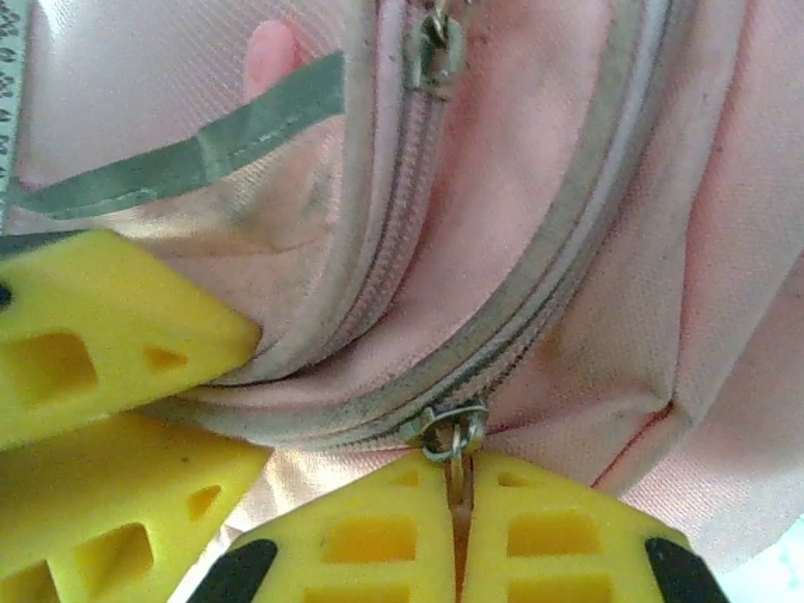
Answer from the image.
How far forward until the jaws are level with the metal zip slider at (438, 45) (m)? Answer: Estimated 0.020 m.
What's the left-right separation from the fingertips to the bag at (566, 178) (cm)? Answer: That's 1.6 cm right.
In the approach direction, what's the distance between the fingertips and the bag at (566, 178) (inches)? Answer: 0.4 in along the approach axis.
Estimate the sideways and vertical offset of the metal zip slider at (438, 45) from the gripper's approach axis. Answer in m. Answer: Move 0.002 m left and 0.067 m up.
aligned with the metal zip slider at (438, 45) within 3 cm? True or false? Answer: false
